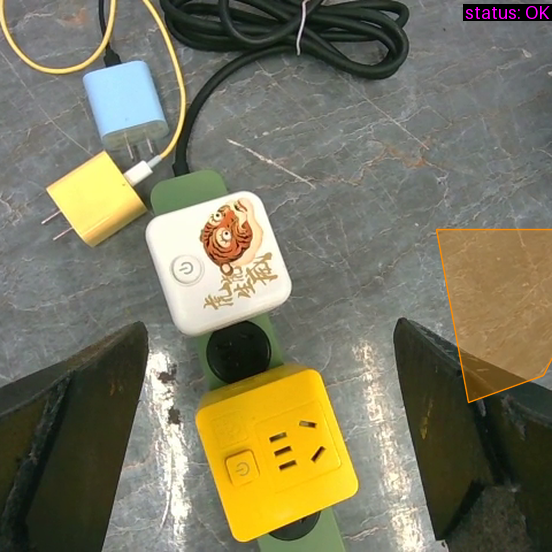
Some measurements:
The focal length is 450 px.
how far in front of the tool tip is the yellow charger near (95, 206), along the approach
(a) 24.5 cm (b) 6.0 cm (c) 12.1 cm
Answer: c
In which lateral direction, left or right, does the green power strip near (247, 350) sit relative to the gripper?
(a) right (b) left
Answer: b
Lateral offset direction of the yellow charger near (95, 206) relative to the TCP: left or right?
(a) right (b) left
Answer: b
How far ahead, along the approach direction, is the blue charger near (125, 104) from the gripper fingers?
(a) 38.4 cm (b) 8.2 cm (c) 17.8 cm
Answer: c
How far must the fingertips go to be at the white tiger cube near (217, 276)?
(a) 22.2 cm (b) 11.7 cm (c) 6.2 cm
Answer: c
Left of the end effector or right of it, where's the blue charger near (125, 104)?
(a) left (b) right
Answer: a
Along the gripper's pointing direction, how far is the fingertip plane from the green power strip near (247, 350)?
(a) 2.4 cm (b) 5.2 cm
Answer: b
